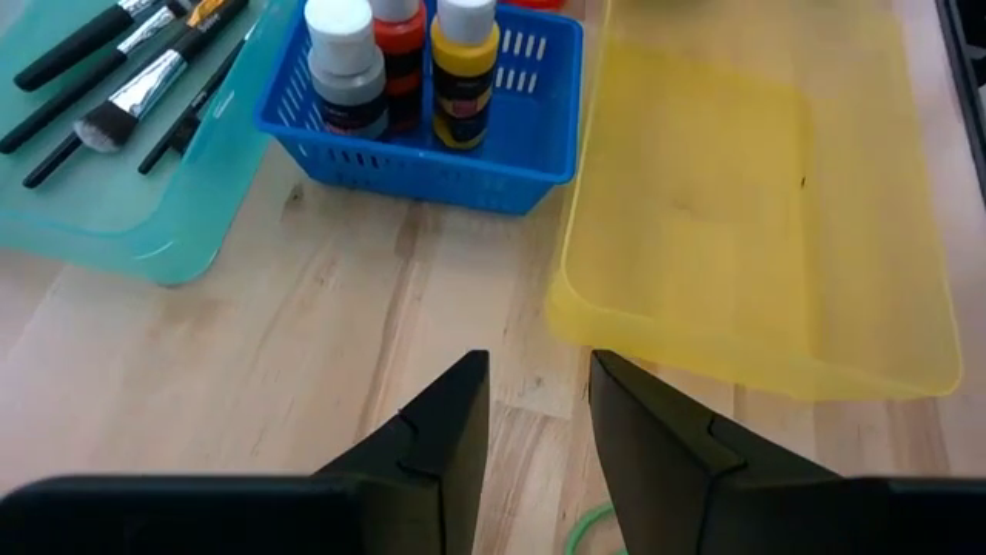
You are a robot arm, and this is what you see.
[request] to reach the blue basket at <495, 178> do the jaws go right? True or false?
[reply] false
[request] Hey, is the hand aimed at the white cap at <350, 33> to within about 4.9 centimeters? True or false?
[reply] false
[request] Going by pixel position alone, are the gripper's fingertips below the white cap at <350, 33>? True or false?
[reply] true
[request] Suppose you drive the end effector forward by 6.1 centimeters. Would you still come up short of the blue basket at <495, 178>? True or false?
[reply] true
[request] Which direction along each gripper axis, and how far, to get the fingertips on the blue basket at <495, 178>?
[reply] left: 1.2 centimeters; up: 2.0 centimeters; forward: 14.9 centimeters
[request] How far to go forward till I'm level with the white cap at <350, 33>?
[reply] 12.3 centimeters
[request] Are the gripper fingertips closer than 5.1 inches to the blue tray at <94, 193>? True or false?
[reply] false
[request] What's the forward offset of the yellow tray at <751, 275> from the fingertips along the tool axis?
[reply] 19.0 centimeters
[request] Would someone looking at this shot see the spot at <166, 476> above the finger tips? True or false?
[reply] false
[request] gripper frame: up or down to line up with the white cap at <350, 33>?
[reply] up
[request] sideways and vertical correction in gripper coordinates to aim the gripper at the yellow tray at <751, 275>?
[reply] right: 14.4 centimeters; down: 4.3 centimeters
